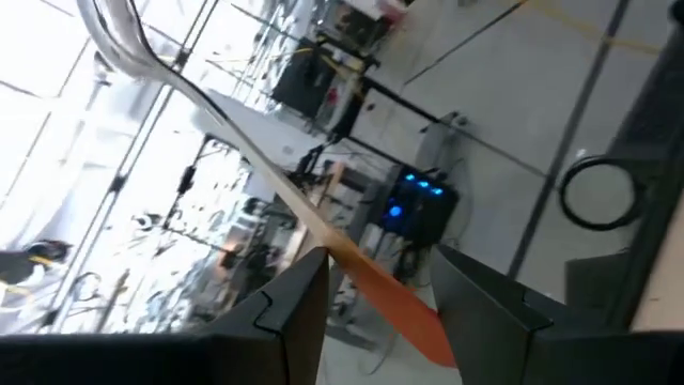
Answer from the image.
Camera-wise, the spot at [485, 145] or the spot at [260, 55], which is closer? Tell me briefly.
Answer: Looks like the spot at [485, 145].
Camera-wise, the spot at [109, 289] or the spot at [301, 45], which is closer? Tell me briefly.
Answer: Looks like the spot at [301, 45].
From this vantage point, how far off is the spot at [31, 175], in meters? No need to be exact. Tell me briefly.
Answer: Somewhere near 3.0 m.
